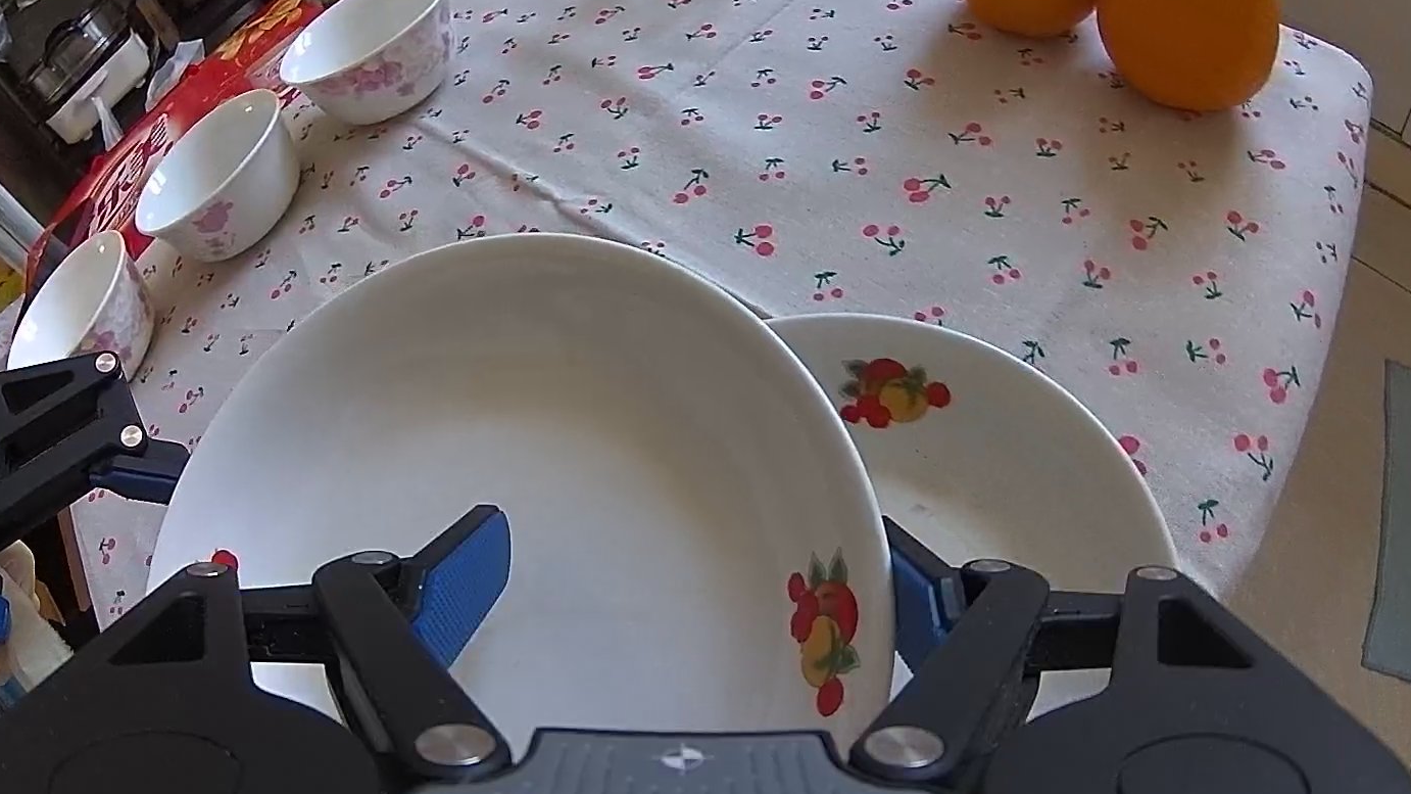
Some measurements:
The pink-flowered bowl at (376, 55) or the large white bowl at (665, 461): which one is nearer the camera? the large white bowl
The fruit motif at (880, 391) — real length? Use centimeters. 3.0 cm
Is it the small floral bowl at (69, 305) or the fruit motif at (880, 391) that's closer to the camera? the fruit motif
